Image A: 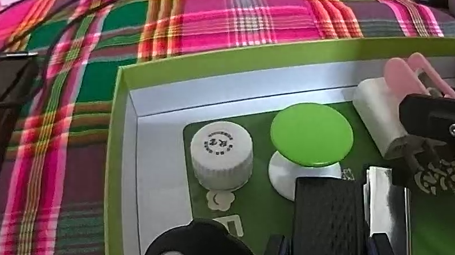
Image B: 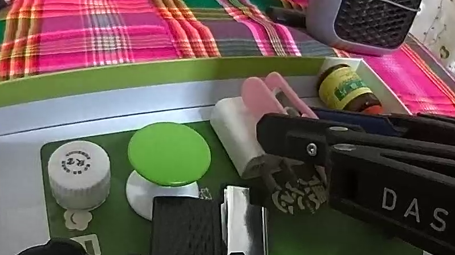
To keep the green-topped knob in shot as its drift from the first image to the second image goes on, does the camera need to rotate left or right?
left
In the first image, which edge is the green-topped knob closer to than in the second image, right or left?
right
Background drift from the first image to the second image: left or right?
left
